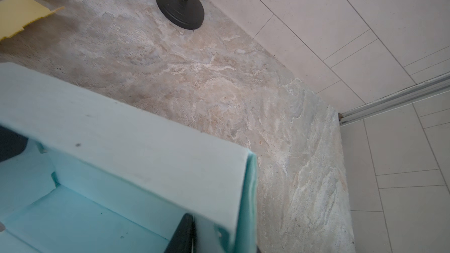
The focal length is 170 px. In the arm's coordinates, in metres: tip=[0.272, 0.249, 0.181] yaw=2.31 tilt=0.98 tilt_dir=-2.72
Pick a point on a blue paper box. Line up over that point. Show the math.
Blue paper box: pixel (133, 146)
Going straight down, the gripper lands at: (153, 217)
Gap right in the picture ≈ -0.045 m
Gap up in the picture ≈ 0.033 m
Picture right, in the arm's axes = (cos(yaw), sin(yaw)) = (cos(2.31), sin(2.31)) = (-0.674, 0.739)
Picture up, in the arm's axes = (-sin(yaw), cos(yaw)) = (-0.739, -0.674)
Move = gap right * picture right + gap up * picture up = -0.045 * (-0.674, 0.739) + 0.033 * (-0.739, -0.674) = (0.006, -0.055) m
Target = tip + move = (0.272, 0.249) + (0.006, -0.055) = (0.278, 0.194) m
Length of the move = sqrt(0.006^2 + (-0.055)^2) = 0.055 m
Lined up already (within 0.02 m)? 0.055 >= 0.02, so no
